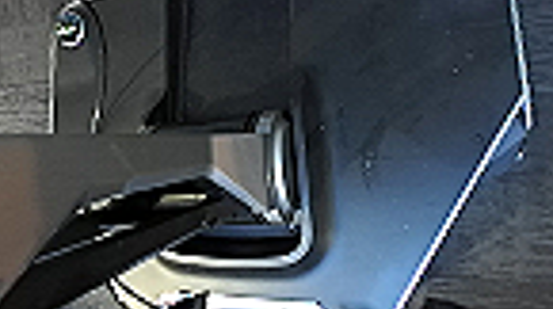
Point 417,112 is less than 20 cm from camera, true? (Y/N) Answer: N.
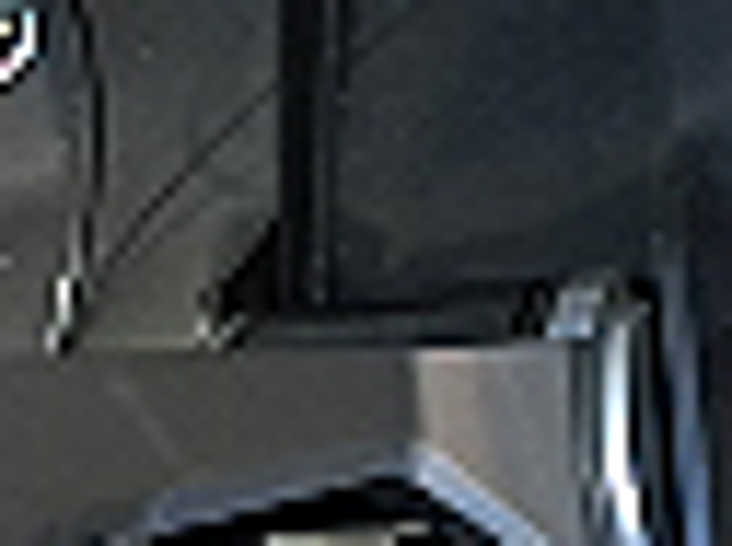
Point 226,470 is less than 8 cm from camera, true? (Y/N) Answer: N.
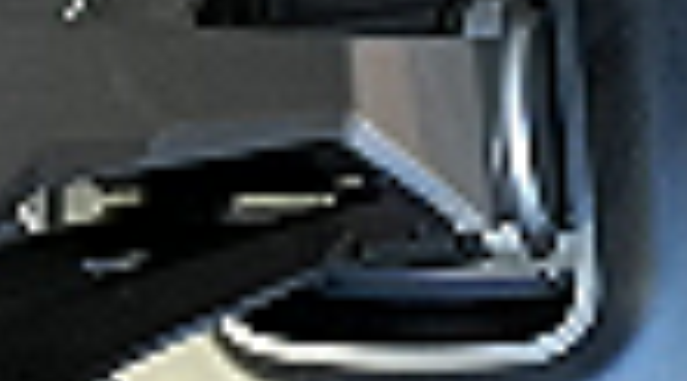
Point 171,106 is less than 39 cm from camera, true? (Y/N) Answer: Y.
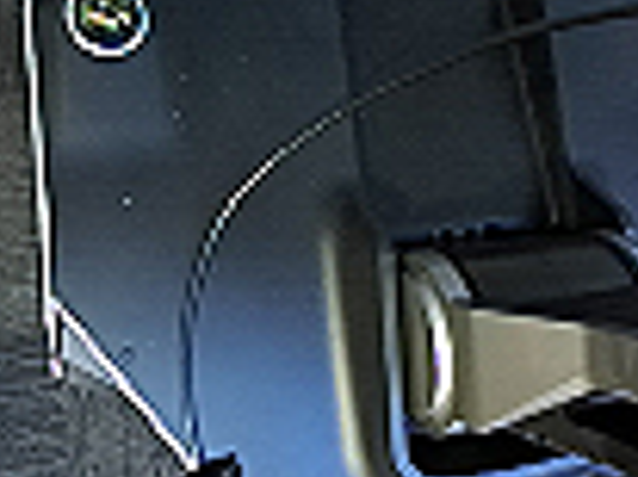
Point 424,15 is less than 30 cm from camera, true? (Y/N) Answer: N.
